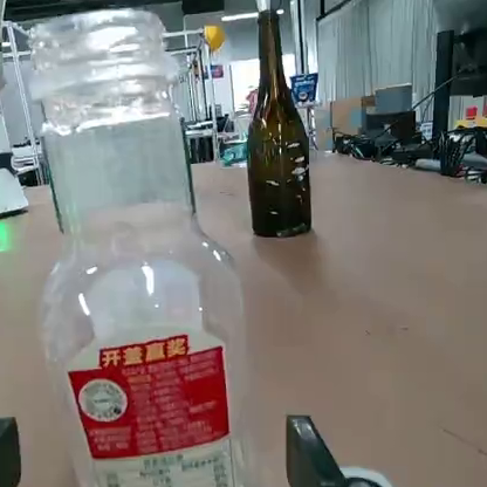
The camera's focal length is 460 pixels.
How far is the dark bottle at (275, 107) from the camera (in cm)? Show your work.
Real size: about 29.2 cm
Endpoints: (272, 10), (281, 236)
Size in the image = sqrt((281 - 272)^2 + (236 - 10)^2) = 226 px
Depth = focal length * real size / size in the image = 460 * 29.2 / 226 = 59.4 cm
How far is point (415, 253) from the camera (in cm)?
50.7
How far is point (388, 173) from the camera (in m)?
1.022
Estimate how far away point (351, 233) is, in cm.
61.4
